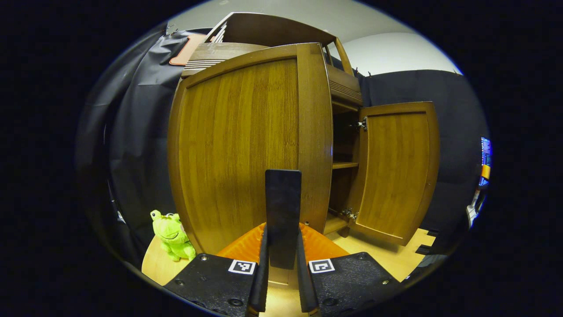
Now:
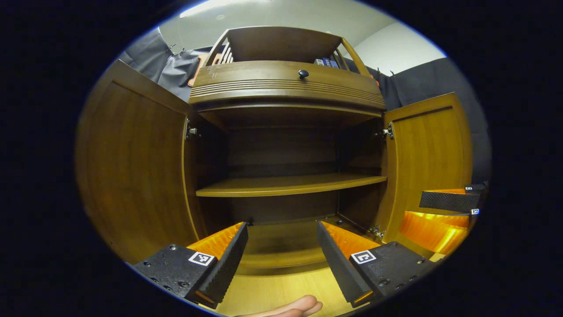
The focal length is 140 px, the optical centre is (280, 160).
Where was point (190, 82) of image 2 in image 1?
[171, 61]
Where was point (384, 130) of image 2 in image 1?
[359, 123]
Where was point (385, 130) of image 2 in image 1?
[359, 123]
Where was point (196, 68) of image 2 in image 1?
[182, 47]
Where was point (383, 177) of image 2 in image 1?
[354, 163]
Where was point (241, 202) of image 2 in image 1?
hidden
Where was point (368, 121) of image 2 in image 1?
[345, 113]
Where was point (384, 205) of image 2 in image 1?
[355, 188]
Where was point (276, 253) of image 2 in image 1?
hidden
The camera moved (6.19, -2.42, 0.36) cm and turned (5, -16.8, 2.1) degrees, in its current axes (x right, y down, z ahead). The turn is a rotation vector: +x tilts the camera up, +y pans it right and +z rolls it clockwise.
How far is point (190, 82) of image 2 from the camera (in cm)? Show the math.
Same point in image 1: (171, 61)
Lens distortion: too large to triangulate
Depth: about 53.1 cm
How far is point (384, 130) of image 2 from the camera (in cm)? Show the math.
Same point in image 1: (359, 123)
Lens distortion: too large to triangulate
Depth: about 31.8 cm
